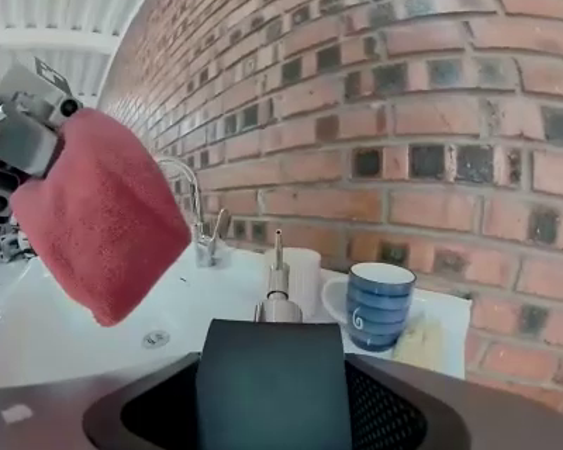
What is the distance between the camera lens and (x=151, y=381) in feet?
0.173

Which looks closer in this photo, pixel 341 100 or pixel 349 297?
pixel 349 297

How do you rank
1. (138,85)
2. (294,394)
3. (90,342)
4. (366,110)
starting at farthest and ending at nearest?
(138,85) > (90,342) > (366,110) > (294,394)

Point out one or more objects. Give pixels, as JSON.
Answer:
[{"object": "cloth", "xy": [100, 217]}]

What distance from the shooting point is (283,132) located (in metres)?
0.384

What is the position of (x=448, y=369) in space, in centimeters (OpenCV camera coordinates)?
(16.1, 13.2, 14.5)

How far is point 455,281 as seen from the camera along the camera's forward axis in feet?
0.751

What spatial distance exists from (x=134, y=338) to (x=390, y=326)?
51.3 centimetres

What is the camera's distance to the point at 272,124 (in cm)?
39.9

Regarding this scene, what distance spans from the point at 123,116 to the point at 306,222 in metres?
1.532

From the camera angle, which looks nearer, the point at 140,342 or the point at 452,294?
the point at 452,294

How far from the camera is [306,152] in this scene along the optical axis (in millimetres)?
359

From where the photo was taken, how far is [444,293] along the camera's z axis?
238 millimetres

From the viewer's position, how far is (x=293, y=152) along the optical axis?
0.375 metres

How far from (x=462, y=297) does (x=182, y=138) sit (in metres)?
0.781

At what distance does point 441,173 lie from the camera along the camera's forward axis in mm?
235

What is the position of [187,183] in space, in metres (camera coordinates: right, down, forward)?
(-0.287, -0.133, 0.628)

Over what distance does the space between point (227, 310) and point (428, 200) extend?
0.351 metres
